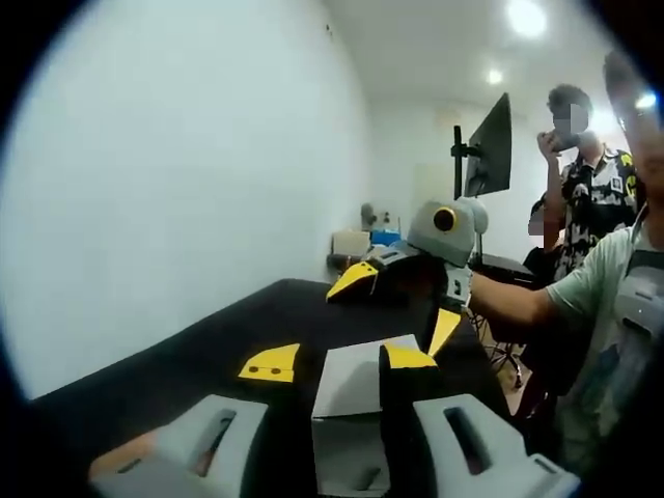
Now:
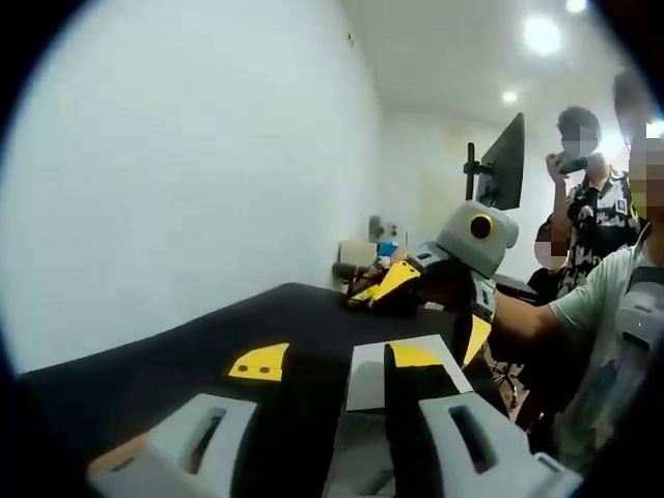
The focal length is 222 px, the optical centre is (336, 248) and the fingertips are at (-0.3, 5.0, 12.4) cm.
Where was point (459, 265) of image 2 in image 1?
[430, 258]
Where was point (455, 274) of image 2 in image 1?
[427, 267]
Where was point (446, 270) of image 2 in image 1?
[416, 264]
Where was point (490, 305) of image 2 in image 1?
[462, 295]
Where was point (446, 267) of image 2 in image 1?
[415, 262]
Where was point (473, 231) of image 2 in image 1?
[437, 225]
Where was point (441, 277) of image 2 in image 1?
[411, 272]
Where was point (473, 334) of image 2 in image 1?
[438, 327]
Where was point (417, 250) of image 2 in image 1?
[383, 250]
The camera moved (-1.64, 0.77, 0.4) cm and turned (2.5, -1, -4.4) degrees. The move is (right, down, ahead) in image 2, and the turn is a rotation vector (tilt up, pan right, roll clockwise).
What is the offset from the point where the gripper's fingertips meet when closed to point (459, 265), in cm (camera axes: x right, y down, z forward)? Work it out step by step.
Same point in image 1: (430, 258)
Lens distortion: too large to triangulate
Depth ≈ 22.0 cm
Right of the camera ≈ 13.8 cm
Down from the camera ≈ 1.8 cm
From the fingertips = (right, down, depth) - fingertips = (13.8, 1.8, 22.0) - (-0.3, 5.0, 12.4) = (14.1, -3.2, 9.6) cm
Between the fingers? no
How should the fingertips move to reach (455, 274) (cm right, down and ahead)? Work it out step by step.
Same point in image 1: (427, 267)
Lens distortion: too large to triangulate
Depth ≈ 22.7 cm
Right of the camera ≈ 13.8 cm
Down from the camera ≈ 2.9 cm
From the fingertips = (right, down, depth) - fingertips = (13.8, 2.9, 22.7) - (-0.3, 5.0, 12.4) = (14.1, -2.1, 10.3) cm
Between the fingers? no
